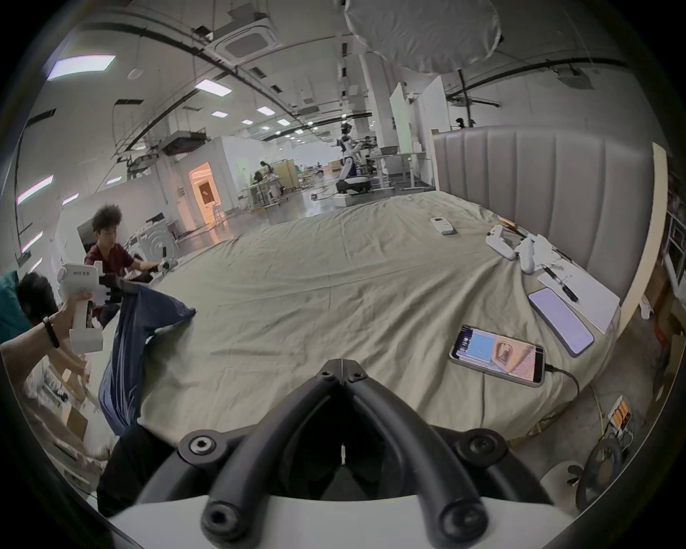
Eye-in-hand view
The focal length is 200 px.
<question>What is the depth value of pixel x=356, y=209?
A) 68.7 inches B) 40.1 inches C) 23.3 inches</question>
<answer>B</answer>
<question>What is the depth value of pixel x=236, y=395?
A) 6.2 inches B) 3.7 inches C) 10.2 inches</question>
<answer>C</answer>
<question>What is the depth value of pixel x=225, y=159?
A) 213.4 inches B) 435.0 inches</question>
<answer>A</answer>
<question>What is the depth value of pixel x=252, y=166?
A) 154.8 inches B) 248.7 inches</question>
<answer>B</answer>
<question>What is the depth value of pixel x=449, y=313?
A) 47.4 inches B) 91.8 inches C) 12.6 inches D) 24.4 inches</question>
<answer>C</answer>
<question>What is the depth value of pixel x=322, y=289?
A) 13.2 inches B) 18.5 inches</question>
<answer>B</answer>
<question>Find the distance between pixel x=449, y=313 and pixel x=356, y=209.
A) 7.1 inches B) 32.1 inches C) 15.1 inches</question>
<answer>B</answer>
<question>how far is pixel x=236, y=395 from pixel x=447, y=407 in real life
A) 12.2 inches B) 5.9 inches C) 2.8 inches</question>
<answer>A</answer>
